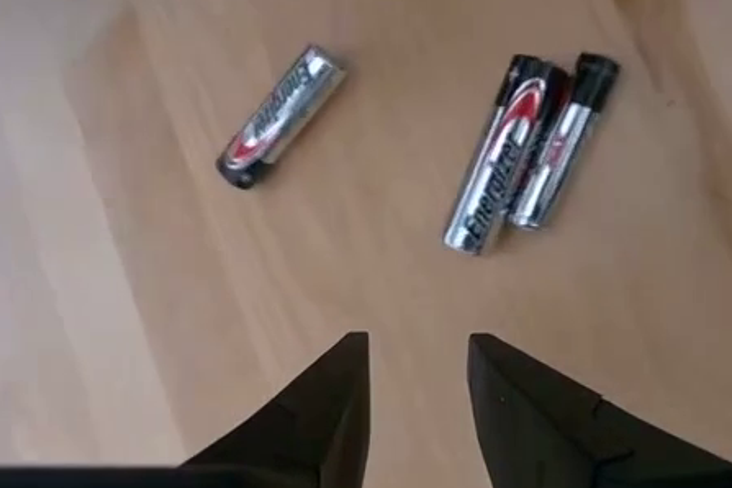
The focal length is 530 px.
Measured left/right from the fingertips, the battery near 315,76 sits 3.0 centimeters to the left.
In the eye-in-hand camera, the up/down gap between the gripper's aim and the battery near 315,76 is 5.4 centimeters up.
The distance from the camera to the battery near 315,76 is 15.5 centimeters.
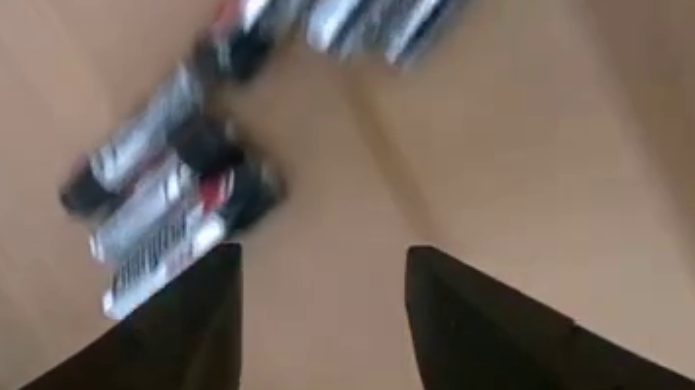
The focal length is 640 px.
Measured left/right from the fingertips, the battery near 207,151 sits 2.6 centimeters to the left.
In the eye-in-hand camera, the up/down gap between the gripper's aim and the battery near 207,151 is 1.2 centimeters up.
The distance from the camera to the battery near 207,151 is 13.3 centimeters.
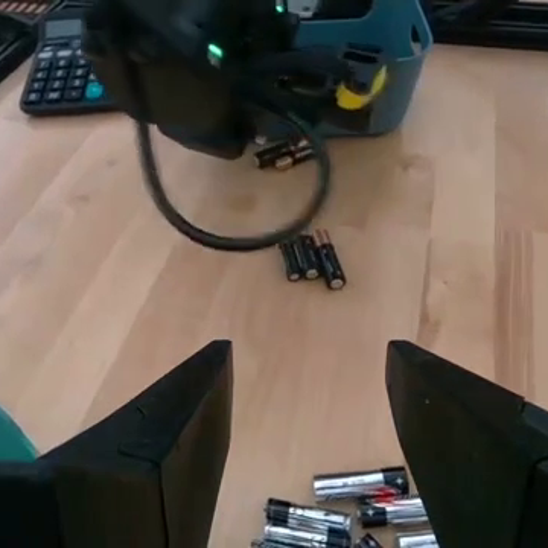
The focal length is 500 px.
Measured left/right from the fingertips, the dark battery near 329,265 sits 3.3 centimeters to the right.
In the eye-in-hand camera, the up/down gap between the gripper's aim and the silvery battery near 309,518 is 14.2 centimeters down.
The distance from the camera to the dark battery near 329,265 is 34.7 centimeters.
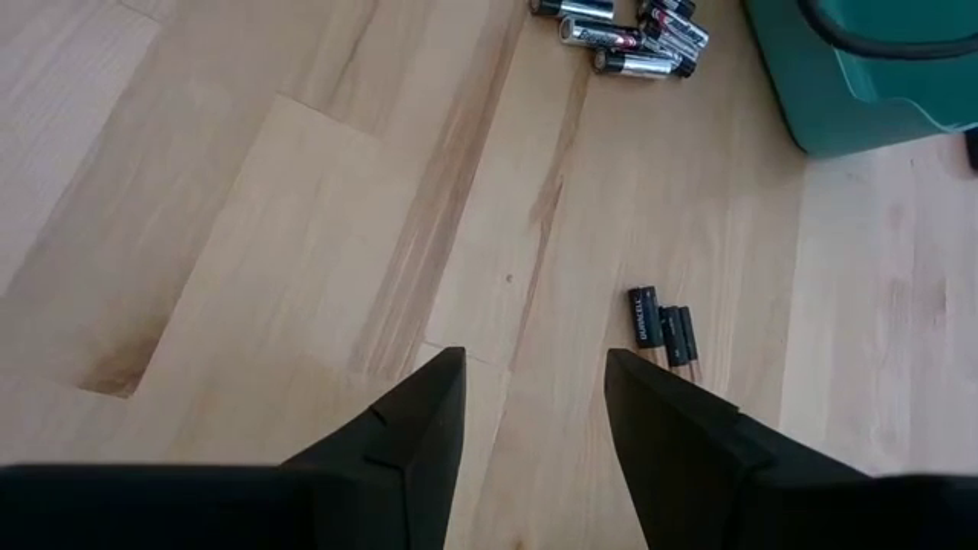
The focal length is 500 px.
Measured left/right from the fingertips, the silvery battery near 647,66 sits 8.1 centimeters to the right.
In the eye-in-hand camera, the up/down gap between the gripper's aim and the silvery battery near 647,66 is 7.1 centimeters up.
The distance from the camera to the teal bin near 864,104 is 30.3 centimeters.
